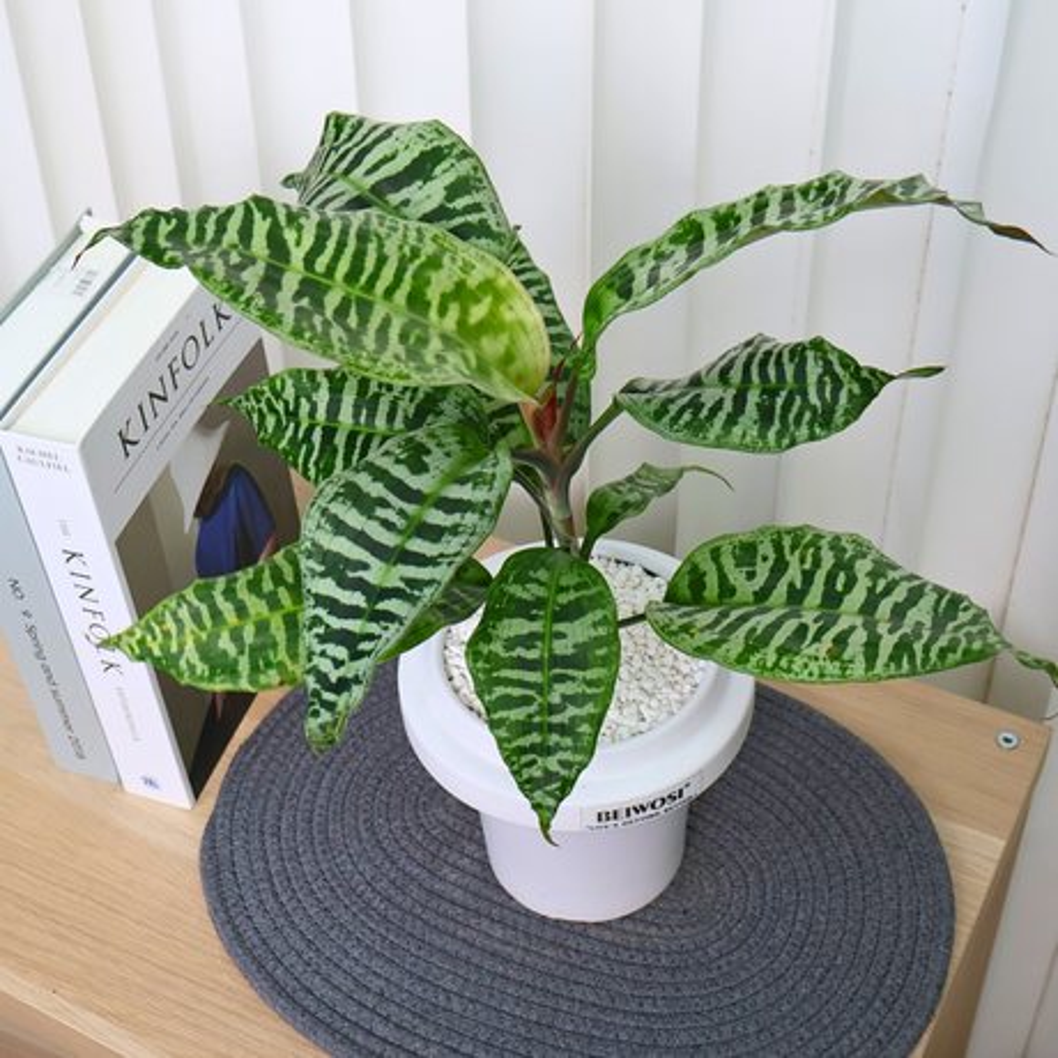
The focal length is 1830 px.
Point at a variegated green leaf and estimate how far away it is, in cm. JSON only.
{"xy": [746, 228], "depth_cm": 72.0}
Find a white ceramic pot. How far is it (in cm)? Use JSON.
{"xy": [601, 803], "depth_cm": 79.9}
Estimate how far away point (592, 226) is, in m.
0.985
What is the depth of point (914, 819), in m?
0.934
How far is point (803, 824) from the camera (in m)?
0.944
